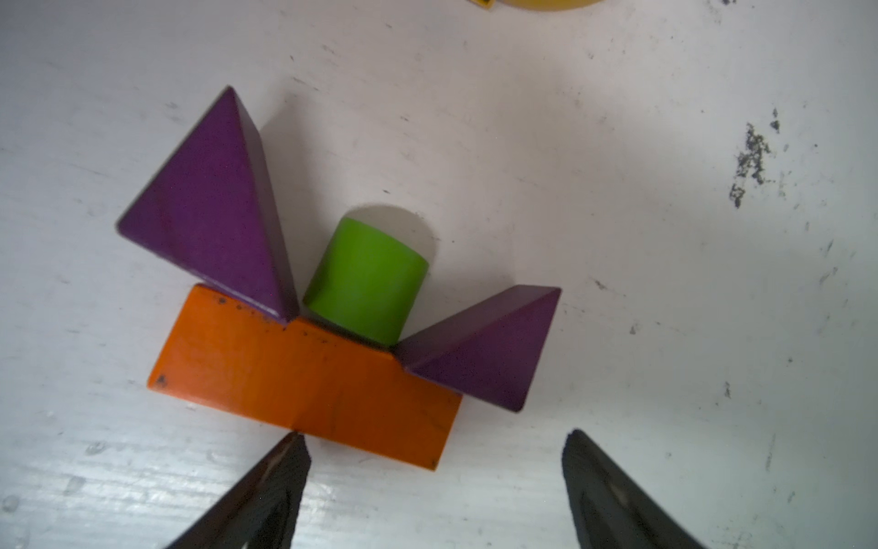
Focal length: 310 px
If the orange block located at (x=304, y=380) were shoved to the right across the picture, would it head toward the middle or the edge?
the middle
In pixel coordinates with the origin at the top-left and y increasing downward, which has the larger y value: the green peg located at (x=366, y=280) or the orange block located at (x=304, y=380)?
the orange block
